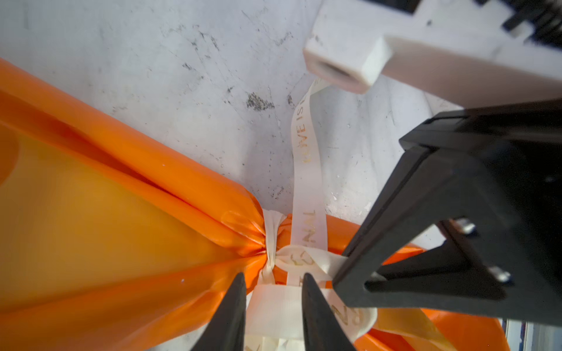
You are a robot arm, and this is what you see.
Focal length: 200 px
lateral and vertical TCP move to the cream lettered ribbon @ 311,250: Right 2.1 centimetres, up 0.1 centimetres.
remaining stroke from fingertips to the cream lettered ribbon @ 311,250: 2.0 centimetres.
